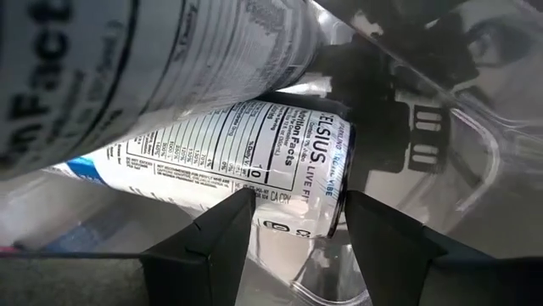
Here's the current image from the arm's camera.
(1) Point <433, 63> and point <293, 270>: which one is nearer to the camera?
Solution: point <433, 63>
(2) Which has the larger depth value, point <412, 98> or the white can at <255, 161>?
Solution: point <412, 98>
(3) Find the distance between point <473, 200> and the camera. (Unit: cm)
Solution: 14.0
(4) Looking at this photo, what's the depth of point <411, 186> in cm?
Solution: 14.6
